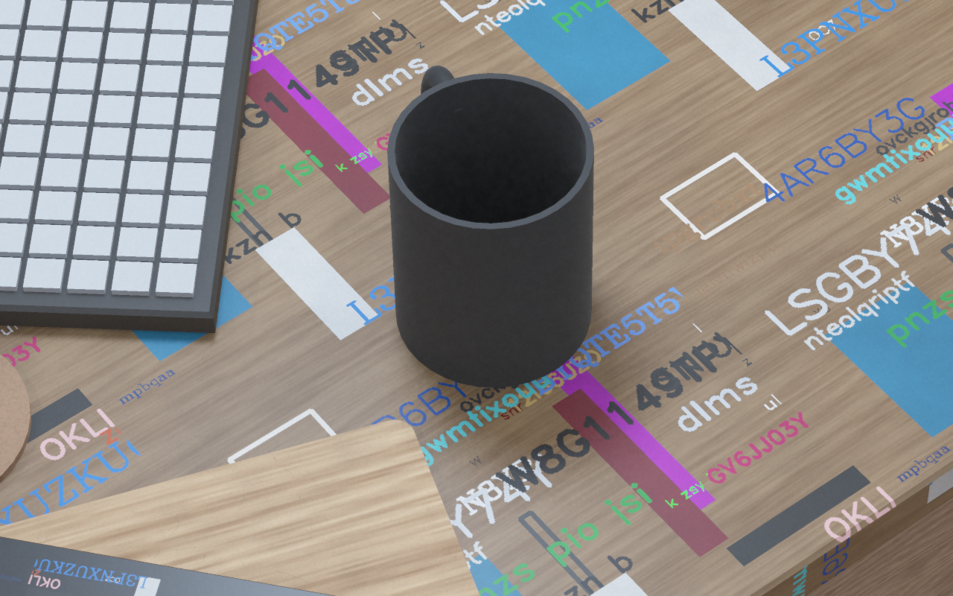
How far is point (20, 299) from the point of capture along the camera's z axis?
1.566 meters

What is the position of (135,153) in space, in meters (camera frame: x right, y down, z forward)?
(-0.150, -0.063, 1.612)

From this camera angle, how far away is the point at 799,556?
149.3 cm

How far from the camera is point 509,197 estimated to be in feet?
5.175

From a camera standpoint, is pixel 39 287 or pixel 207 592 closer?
pixel 207 592

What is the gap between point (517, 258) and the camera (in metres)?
1.485

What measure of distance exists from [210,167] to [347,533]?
198 mm

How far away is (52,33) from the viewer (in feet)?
5.441

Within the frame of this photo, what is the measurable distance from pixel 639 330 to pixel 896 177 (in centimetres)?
14.3

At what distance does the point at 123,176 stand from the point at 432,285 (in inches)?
6.92

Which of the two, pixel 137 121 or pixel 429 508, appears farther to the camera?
pixel 137 121

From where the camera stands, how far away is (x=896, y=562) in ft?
8.494

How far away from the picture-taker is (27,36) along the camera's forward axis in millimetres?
1657

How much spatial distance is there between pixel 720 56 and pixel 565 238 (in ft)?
0.681

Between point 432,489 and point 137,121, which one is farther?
point 137,121

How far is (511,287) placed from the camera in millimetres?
1499

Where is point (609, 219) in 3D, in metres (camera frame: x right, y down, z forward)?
(0.058, -0.034, 1.607)

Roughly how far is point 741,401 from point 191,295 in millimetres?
238

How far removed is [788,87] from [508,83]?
0.605 feet

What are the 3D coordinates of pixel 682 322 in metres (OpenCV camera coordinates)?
(0.088, 0.011, 1.570)

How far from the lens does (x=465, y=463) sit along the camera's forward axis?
5.003 ft
